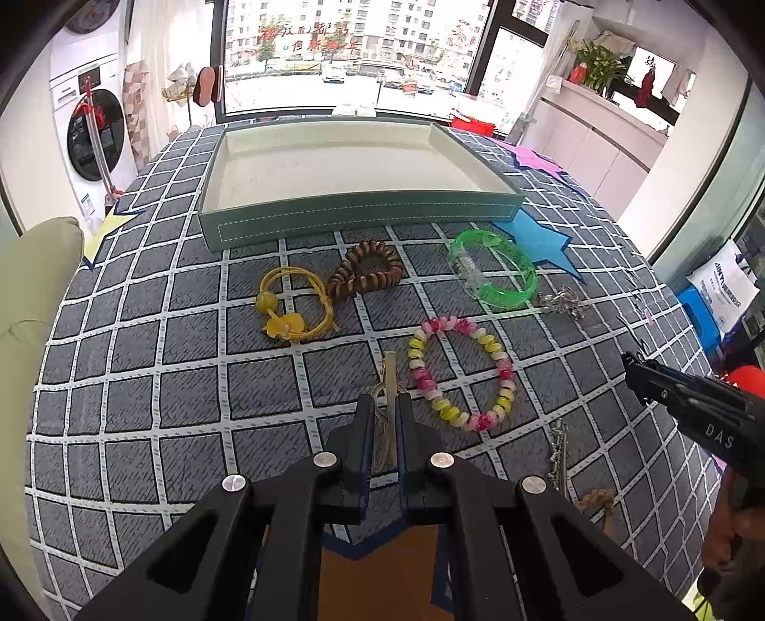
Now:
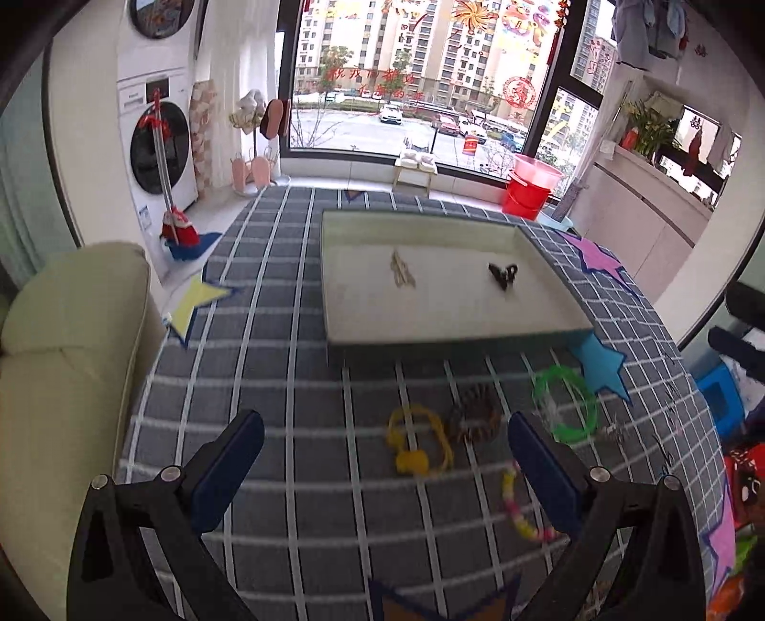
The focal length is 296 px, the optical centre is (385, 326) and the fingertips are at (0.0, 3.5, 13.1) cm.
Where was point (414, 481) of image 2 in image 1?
[290, 350]
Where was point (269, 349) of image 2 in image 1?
[160, 249]
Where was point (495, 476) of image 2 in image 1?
[397, 342]
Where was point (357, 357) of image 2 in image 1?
[233, 230]
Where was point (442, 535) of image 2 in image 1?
[325, 417]
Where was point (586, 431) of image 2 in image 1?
[523, 297]
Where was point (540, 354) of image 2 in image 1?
[458, 226]
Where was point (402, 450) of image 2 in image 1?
[274, 314]
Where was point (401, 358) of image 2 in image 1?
[285, 233]
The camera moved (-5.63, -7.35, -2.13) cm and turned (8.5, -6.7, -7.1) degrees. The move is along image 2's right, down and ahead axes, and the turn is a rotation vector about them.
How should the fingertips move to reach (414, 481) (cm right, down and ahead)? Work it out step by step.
Same point in image 1: (290, 350)
Lens distortion: too large to triangulate
Depth ≈ 17.8 cm
Right of the camera ≈ 2.0 cm
Down from the camera ≈ 10.4 cm
From the fingertips = (right, down, depth) - fingertips = (2.0, 10.4, 17.8) - (0.0, 3.5, 13.1) = (2.0, 6.9, 4.7) cm
Between the fingers? no
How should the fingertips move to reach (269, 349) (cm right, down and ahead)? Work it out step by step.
Same point in image 1: (160, 249)
Lens distortion: too large to triangulate
Depth ≈ 23.0 cm
Right of the camera ≈ -9.5 cm
Down from the camera ≈ 1.9 cm
From the fingertips = (right, down, depth) - fingertips = (-9.5, 1.9, 23.0) - (0.0, 3.5, 13.1) = (-9.5, -1.6, 9.9) cm
Between the fingers? no
